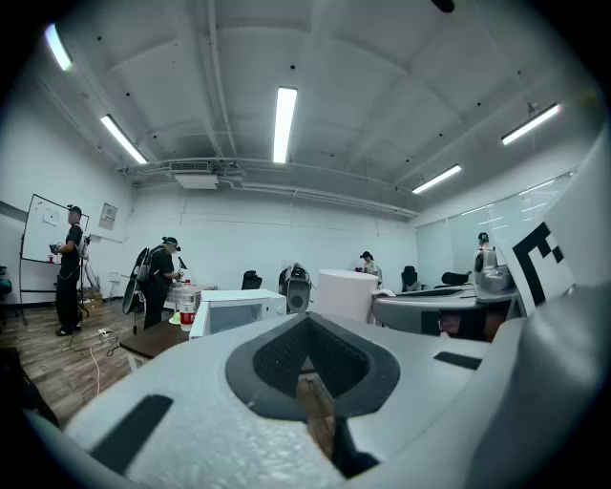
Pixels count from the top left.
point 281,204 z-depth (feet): 10
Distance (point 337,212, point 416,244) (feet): 9
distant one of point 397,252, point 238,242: point 397,252
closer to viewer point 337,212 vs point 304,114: point 304,114
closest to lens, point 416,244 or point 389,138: point 389,138
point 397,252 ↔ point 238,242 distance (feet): 14
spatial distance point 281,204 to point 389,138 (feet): 9
